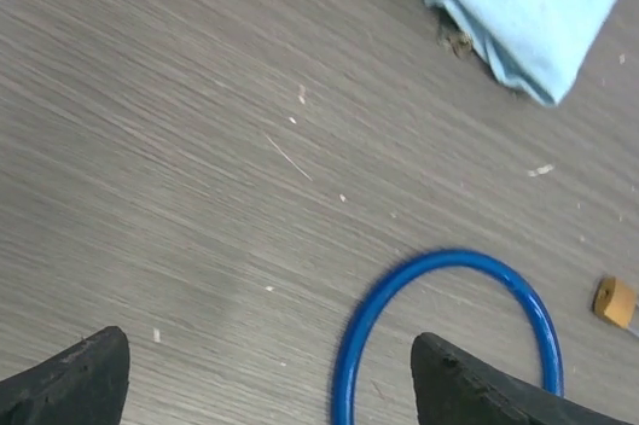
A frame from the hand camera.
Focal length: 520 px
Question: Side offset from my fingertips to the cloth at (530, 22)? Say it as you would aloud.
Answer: right: sixteen centimetres

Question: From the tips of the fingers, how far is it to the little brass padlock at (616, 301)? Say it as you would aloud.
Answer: thirty-three centimetres

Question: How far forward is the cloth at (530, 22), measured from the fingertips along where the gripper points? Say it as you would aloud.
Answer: twenty-four centimetres

